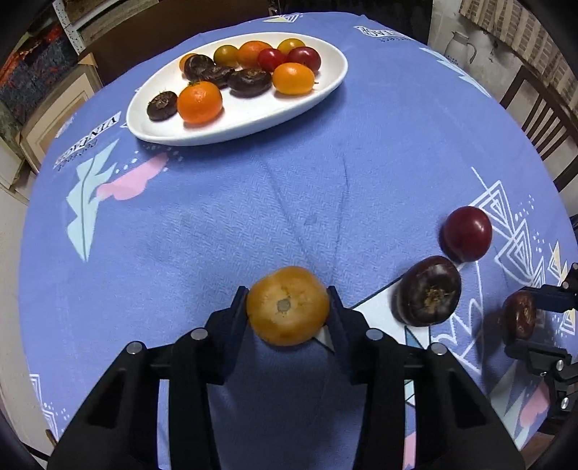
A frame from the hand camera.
**What's the camera depth reading for the blue tablecloth near (217,224)? Use a full sentence.**
The distance from the camera to the blue tablecloth near (217,224) is 0.152 meters.

**Is the surface at (114,342) further back in the scene than the yellow-orange fruit near (288,306)? (yes/no)**
Yes.

**How far is the surface at (316,111) from me, looking through this camera? Use a full sentence.**
Relative to the camera, the surface at (316,111) sits at a depth of 0.186 meters.

**How far does the surface at (168,195) lie from the point of view of this shot? Use a full sentence.**
The surface at (168,195) is at a depth of 0.164 meters.

